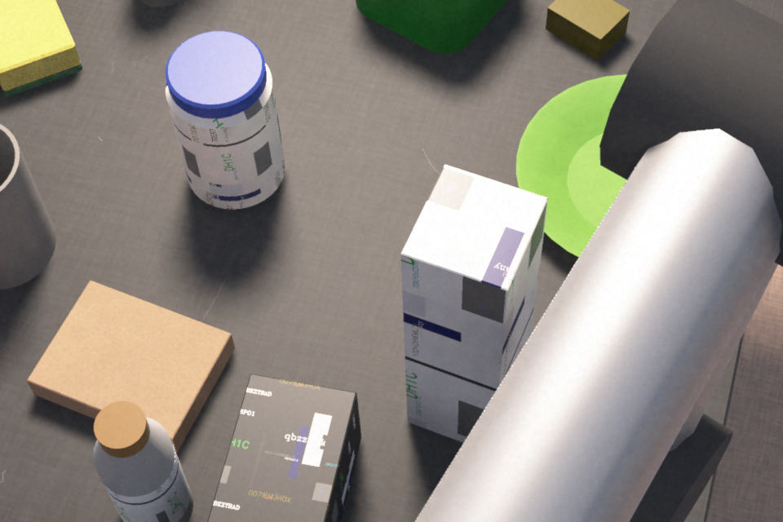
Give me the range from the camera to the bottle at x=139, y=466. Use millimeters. 804 millimetres.
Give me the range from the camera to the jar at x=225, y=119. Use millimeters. 928 millimetres.
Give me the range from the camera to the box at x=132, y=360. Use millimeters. 930 millimetres.
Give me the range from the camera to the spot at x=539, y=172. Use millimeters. 1012 millimetres.
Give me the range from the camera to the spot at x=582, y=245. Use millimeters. 976 millimetres.
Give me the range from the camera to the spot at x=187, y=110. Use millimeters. 926 millimetres.
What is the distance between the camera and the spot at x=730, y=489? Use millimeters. 1549 millimetres.
